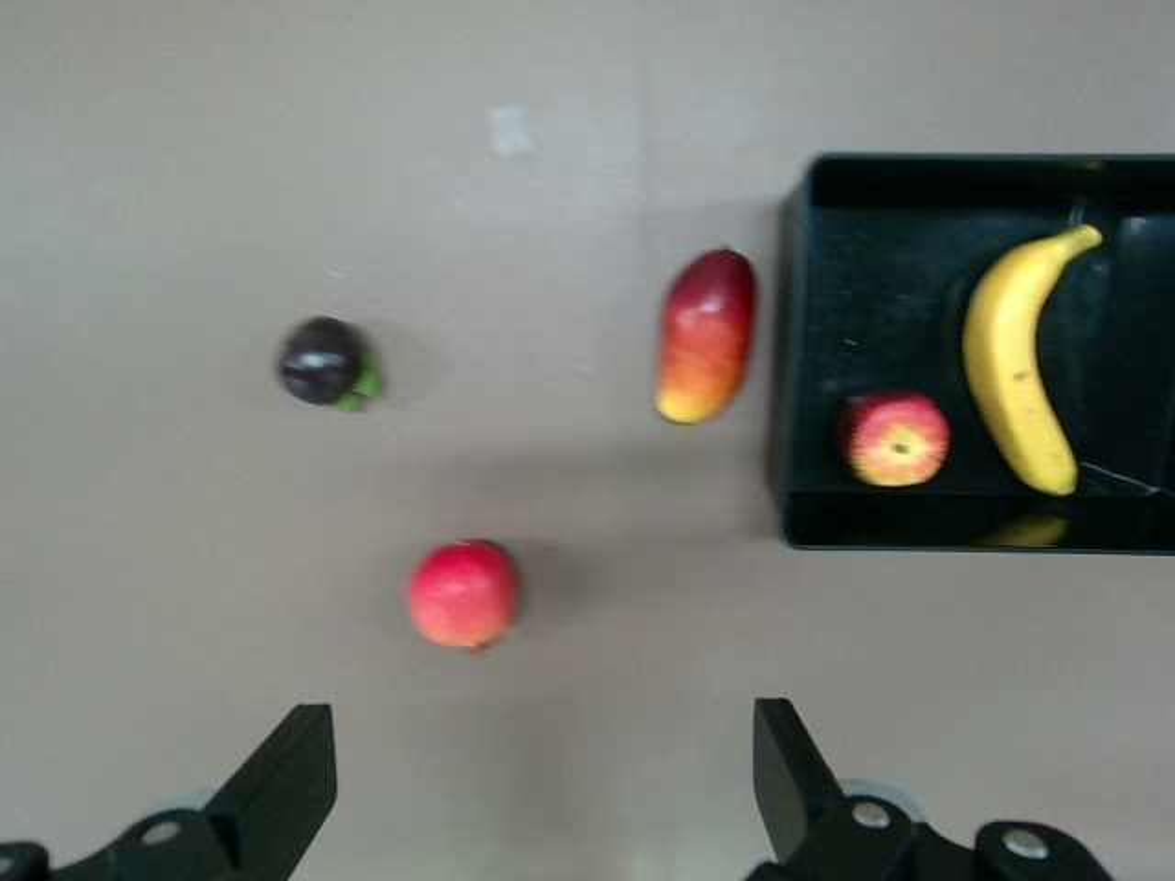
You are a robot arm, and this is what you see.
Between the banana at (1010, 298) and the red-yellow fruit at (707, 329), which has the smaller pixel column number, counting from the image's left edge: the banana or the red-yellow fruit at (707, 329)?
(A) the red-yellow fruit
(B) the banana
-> (A)
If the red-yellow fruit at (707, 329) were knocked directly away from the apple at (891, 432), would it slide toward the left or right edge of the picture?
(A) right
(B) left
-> (B)
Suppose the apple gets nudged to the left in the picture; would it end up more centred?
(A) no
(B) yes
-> (B)
